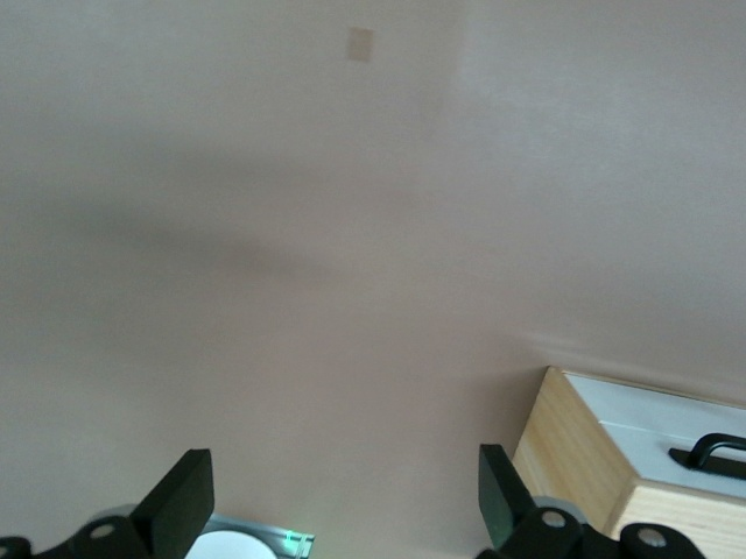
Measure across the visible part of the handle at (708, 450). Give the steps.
Real size ≈ 3.6 cm
Endpoints: (705, 472), (712, 434)
Size in the image = sqrt((712 - 705)^2 + (472 - 434)^2) = 39 px
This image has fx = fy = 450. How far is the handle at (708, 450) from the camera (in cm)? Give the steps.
Depth = focal length * real size / size in the image = 450 * 3.6 / 39 = 41.5 cm
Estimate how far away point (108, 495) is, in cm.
64.2
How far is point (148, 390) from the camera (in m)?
0.58
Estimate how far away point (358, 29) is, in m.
0.44
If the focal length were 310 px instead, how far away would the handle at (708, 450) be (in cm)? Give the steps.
Depth = focal length * real size / size in the image = 310 * 3.6 / 39 = 28.6 cm
